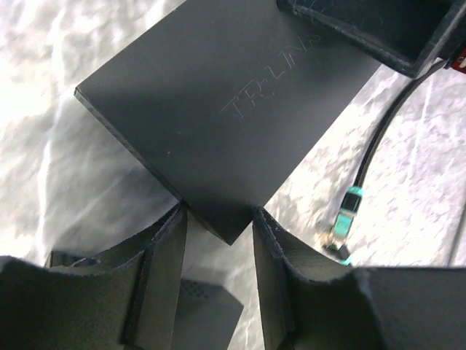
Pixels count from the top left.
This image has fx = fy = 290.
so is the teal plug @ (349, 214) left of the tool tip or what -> no
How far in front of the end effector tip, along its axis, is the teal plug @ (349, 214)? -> Around 1.1 inches forward.
